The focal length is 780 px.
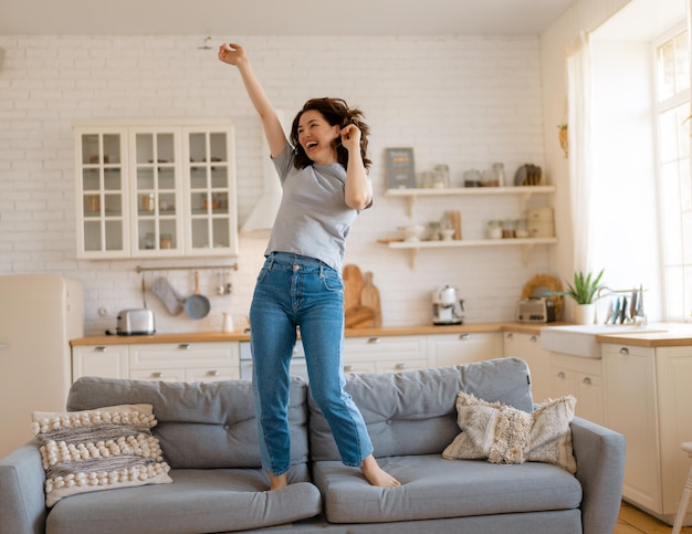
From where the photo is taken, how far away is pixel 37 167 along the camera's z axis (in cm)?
571

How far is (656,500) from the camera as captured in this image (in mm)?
3527

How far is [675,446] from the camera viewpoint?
3500 millimetres

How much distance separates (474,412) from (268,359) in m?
0.83

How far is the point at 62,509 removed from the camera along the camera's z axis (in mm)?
2453

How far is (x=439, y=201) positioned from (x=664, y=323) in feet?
6.18

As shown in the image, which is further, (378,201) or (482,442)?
(378,201)

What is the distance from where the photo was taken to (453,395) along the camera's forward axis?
10.00 feet

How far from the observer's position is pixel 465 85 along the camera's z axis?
6.03 meters

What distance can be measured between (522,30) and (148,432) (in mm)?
4448

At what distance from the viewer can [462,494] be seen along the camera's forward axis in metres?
2.55

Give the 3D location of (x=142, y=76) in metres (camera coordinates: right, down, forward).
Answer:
(-1.52, -1.41, 5.81)

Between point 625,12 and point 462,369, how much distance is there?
9.29 feet

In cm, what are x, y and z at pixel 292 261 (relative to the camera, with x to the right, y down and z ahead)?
(-18, -2, 264)

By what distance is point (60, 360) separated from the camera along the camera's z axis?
4965 millimetres

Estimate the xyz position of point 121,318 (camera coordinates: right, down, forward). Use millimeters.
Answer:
(-1555, 359, 5406)

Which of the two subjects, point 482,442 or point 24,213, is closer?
point 482,442

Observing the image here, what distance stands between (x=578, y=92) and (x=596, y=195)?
68 cm

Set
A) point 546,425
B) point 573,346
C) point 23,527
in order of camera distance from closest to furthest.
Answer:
point 23,527
point 546,425
point 573,346

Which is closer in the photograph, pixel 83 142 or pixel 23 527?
pixel 23 527

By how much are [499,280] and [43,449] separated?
160 inches

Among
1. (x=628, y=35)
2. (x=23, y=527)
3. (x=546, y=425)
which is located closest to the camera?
(x=23, y=527)

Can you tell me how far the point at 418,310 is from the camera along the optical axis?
592 cm
